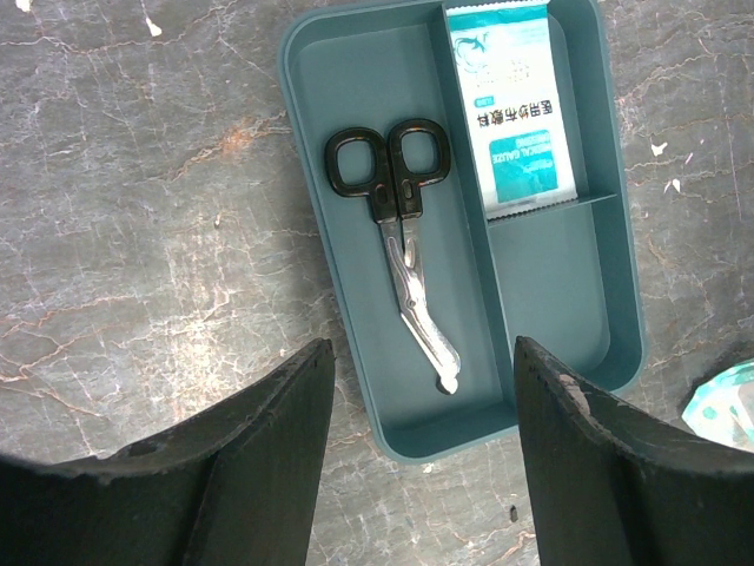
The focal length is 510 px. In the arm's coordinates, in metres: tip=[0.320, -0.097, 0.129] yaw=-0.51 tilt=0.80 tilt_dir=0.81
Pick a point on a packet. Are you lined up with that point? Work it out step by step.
Packet: at (502, 47)
Going straight down, the gripper lands at: (365, 295)
Error right in the picture ≈ 0.068 m
Error up in the picture ≈ 0.123 m
Picture right, in the arm's axes = (cos(yaw), sin(yaw)) = (cos(-0.51), sin(-0.51)) = (0.873, -0.488)
Picture up, in the arm's axes = (-sin(yaw), cos(yaw)) = (0.488, 0.873)
Move = error right * picture right + error up * picture up = 0.068 * (0.873, -0.488) + 0.123 * (0.488, 0.873) = (0.119, 0.074) m
New position = tip + move = (0.320, -0.097) + (0.119, 0.074) = (0.439, -0.023) m
Length of the move = sqrt(0.119^2 + 0.074^2) = 0.140 m
Lined up (within 0.02 m)? 0.140 >= 0.02, so no
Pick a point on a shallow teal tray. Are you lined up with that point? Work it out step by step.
Shallow teal tray: at (529, 276)
Going straight down, the gripper lands at: (365, 295)
Error right in the picture ≈ 0.092 m
Error up in the picture ≈ 0.007 m
Picture right, in the arm's axes = (cos(yaw), sin(yaw)) = (cos(-0.51), sin(-0.51)) = (0.873, -0.488)
Picture up, in the arm's axes = (-sin(yaw), cos(yaw)) = (0.488, 0.873)
Move = error right * picture right + error up * picture up = 0.092 * (0.873, -0.488) + 0.007 * (0.488, 0.873) = (0.084, -0.039) m
New position = tip + move = (0.320, -0.097) + (0.084, -0.039) = (0.404, -0.136) m
Length of the move = sqrt(0.084^2 + (-0.039)^2) = 0.093 m
Lined up (within 0.02 m)? 0.093 >= 0.02, so no
